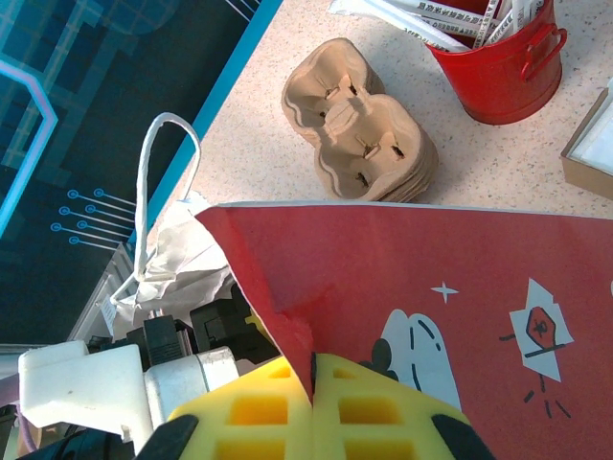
Need depth of pixel column 191, row 30 from the camera. Round it.

26 inches

Figure out whether pixel column 212, row 172 or pixel column 577, row 106 is nearer the camera.

pixel column 577, row 106

Could you estimate how far pixel column 176, row 365 is from the camera? Round it.

4 inches

Estimate the camera's range to pixel column 98, row 182. Round it.

28 inches

Straight-line distance, pixel column 98, row 182 to pixel column 577, row 106? Round it.

29 inches

What distance separates pixel column 322, row 373 from the camera? Round it.

3 inches

How far is pixel column 191, row 30 from pixel column 552, row 179? Round it.

25 inches

